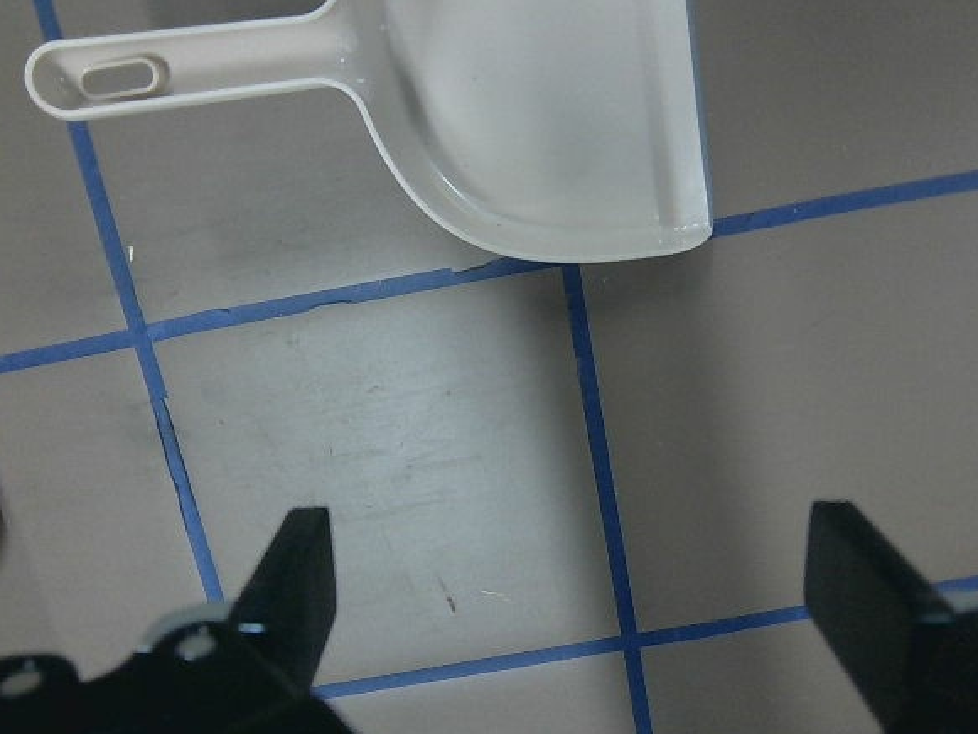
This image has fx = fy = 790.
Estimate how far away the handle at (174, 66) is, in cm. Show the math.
Physical span ≈ 13.3 cm
Opposite edges: (28, 86), (357, 43)
Apparent span = √((357 − 28)² + (86 − 43)²) = 332 px
Depth = focal length × physical span / apparent span = 790 × 13.3 / 332 = 31.6 cm
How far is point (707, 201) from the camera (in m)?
0.408
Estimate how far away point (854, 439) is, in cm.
44.3
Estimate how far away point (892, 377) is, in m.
0.435
